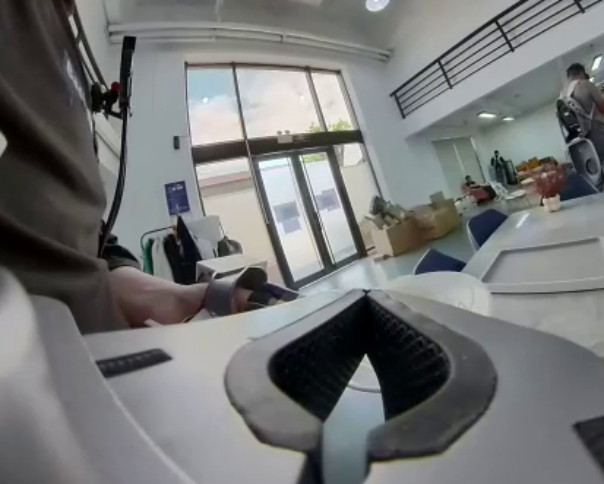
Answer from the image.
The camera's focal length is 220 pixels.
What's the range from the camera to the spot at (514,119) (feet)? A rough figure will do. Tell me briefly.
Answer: It's roughly 14 feet from the lens.
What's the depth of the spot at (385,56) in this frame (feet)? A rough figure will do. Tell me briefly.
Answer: 14 feet from the camera.
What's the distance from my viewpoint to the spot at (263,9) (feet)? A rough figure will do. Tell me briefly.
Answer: Somewhere near 10 feet.
